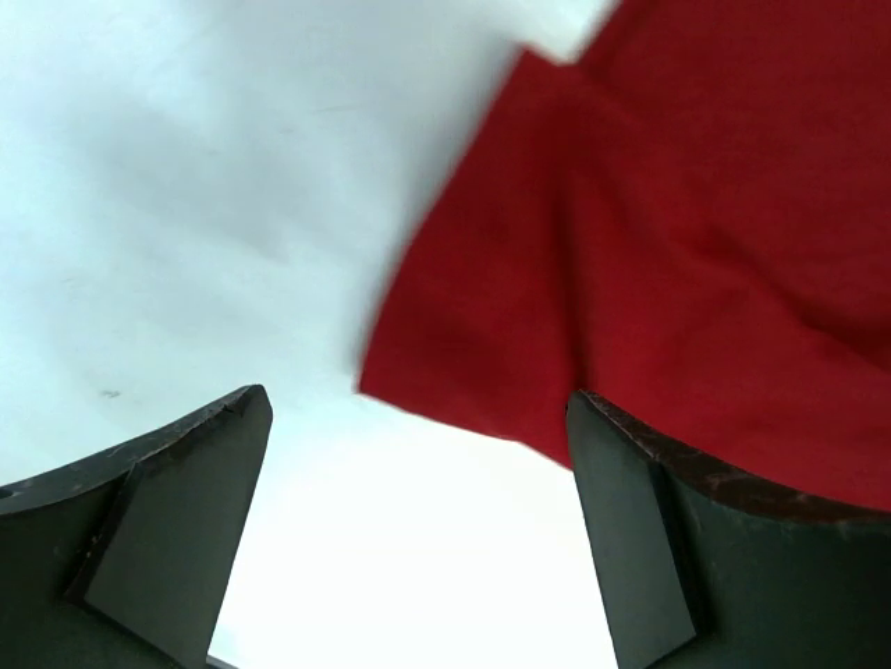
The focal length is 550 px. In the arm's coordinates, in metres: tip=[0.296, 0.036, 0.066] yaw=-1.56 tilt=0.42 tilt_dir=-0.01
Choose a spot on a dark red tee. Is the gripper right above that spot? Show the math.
Dark red tee: at (657, 233)
Spot straight below the gripper: (420, 322)
Gap right in the image ≈ 0.075 m
Gap up in the image ≈ 0.034 m
Image right, in the arm's axes = (cos(yaw), sin(yaw)) = (cos(-1.56), sin(-1.56)) = (0.011, -1.000)
Image up, in the arm's axes = (-sin(yaw), cos(yaw)) = (1.000, 0.011)
Move = gap right · image right + gap up · image up = 0.075 · (0.011, -1.000) + 0.034 · (1.000, 0.011) = (0.035, -0.075) m
New position = tip + move = (0.296, 0.036) + (0.035, -0.075) = (0.331, -0.039) m
Distance to move = √(0.035² + (-0.075)²) = 0.083 m
Lined up (within 0.02 m)? 0.083 ≥ 0.02, so no
